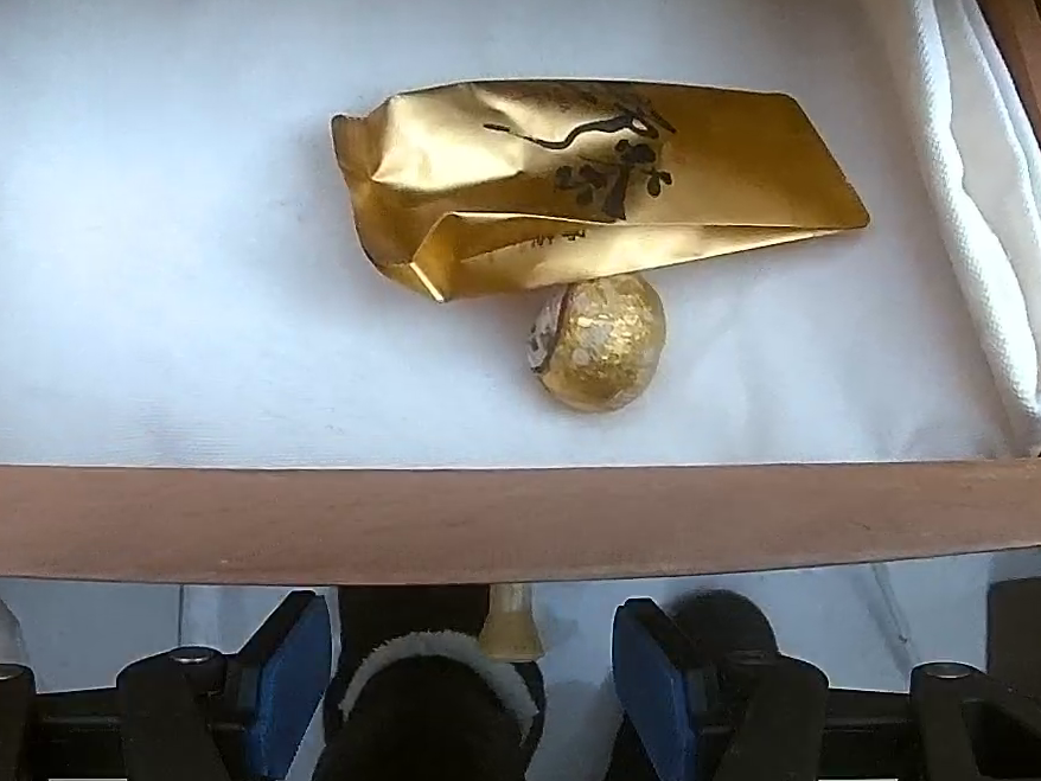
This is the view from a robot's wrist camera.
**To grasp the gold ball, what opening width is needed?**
3.4 cm.

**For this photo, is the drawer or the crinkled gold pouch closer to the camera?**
The drawer.

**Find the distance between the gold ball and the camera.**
21.5 cm.

